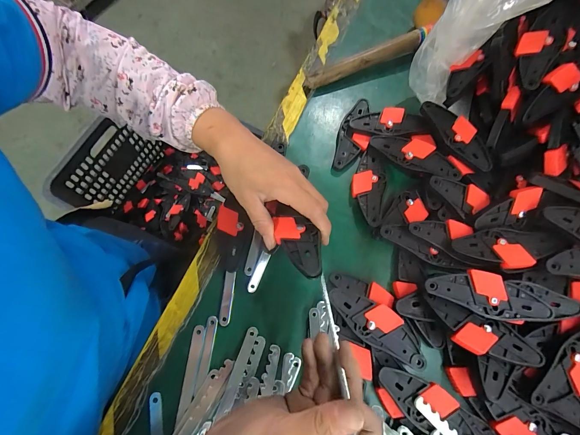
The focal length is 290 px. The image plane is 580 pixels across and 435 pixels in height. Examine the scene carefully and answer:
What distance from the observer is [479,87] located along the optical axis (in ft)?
1.32

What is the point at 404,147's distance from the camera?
399mm

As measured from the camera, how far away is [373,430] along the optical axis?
0.20 m

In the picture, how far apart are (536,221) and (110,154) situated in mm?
987

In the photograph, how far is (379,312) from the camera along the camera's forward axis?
334mm

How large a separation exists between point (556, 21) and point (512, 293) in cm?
34.8

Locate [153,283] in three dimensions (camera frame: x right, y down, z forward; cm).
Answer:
(-20.0, 9.7, 42.2)

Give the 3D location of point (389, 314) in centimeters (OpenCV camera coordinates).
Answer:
(11.5, 11.3, 33.3)

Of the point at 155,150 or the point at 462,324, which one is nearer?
the point at 462,324

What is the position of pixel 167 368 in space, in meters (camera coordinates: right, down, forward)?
(-0.139, 0.171, 0.326)

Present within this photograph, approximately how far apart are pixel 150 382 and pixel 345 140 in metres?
0.40

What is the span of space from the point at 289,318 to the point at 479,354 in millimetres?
208

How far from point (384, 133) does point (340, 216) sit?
0.455 ft

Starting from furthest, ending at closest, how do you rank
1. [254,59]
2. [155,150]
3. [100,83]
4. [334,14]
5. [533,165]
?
[254,59], [155,150], [334,14], [533,165], [100,83]

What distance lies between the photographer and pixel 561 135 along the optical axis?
0.36m

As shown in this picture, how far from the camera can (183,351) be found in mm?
331

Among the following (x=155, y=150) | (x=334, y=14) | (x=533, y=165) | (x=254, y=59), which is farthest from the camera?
(x=254, y=59)

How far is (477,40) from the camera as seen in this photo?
0.36 meters

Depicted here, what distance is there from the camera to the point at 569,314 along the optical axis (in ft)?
1.01

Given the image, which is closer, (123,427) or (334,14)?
(123,427)

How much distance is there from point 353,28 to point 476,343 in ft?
1.75

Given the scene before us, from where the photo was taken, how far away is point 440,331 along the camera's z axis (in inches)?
13.68

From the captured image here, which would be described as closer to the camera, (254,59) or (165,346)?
(165,346)
